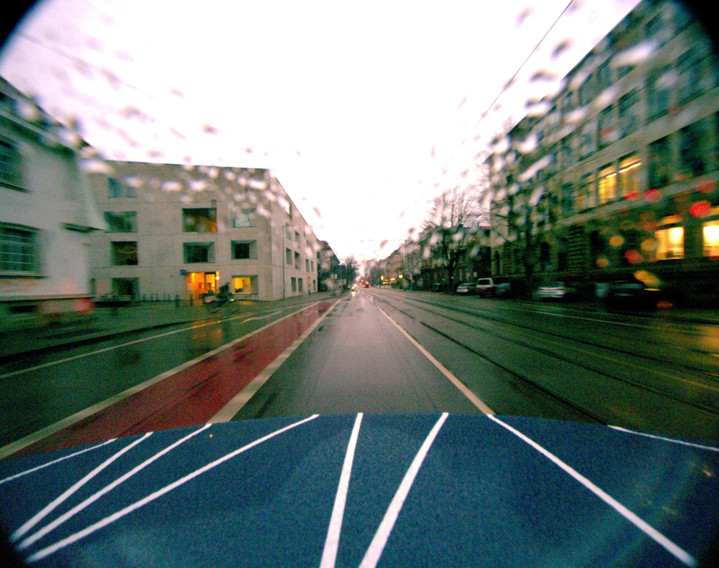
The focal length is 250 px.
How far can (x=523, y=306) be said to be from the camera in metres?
17.6

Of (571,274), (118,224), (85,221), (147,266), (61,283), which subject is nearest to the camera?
(61,283)

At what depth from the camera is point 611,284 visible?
19.1 m

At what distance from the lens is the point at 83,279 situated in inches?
455

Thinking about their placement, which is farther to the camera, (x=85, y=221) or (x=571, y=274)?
(x=571, y=274)

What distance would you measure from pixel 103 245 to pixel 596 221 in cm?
4554

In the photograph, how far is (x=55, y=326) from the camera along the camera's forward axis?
10.2 metres

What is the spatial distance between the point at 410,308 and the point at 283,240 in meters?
19.1

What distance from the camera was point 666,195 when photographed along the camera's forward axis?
51.5ft

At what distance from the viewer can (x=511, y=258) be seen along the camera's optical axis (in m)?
31.4

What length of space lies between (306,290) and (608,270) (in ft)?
121

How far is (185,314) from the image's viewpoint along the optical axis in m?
15.2

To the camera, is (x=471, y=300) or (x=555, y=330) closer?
(x=555, y=330)

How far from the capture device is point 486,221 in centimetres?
2265

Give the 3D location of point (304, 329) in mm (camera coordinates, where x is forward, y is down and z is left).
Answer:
(9727, 1624, 2182)

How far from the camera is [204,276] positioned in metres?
27.7

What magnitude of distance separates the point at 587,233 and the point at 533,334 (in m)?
19.5

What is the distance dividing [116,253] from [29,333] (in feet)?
73.1

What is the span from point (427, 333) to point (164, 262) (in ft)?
93.3

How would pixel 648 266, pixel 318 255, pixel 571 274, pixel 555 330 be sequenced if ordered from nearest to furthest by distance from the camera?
pixel 555 330 → pixel 648 266 → pixel 571 274 → pixel 318 255

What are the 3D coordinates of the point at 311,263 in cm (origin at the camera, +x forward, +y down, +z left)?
(4793, -448, 936)

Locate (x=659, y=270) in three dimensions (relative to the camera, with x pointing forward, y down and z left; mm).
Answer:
(16238, -1057, -19182)

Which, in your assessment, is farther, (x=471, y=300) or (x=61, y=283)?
(x=471, y=300)
